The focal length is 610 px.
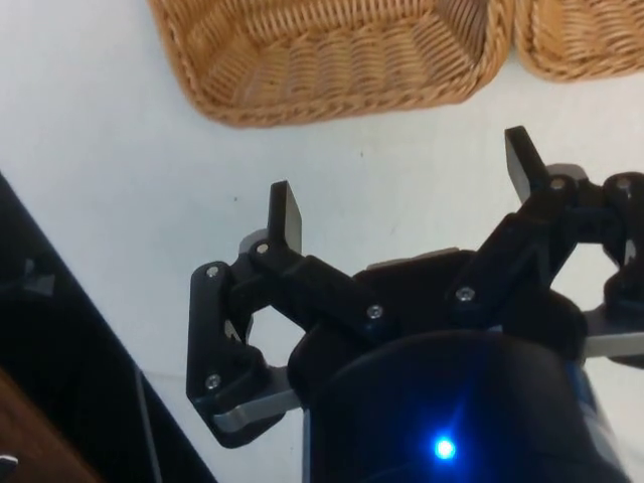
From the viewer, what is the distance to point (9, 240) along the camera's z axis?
55.7 centimetres

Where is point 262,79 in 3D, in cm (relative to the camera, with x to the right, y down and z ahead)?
(-4.1, -11.3, 40.2)

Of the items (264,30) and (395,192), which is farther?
(395,192)

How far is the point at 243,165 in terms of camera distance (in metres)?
0.490

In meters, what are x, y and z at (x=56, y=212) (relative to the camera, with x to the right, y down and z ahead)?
(-0.230, -0.034, 0.531)

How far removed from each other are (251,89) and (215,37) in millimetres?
38

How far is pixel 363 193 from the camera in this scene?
0.505 m

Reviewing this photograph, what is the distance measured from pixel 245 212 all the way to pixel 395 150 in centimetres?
14.0

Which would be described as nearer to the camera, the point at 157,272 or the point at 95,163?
the point at 95,163

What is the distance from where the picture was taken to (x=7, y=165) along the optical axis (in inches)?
19.60

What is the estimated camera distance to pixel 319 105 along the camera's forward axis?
38.4 centimetres

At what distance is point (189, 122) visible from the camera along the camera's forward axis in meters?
0.465

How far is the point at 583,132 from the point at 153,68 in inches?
12.51

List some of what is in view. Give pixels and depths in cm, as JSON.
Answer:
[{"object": "wicker basket end wall", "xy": [332, 59], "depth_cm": 40.2}]

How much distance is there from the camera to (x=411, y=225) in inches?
20.73

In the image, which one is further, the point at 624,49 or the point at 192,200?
the point at 192,200

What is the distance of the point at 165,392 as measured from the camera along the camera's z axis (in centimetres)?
71.1

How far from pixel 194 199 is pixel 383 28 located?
0.212m
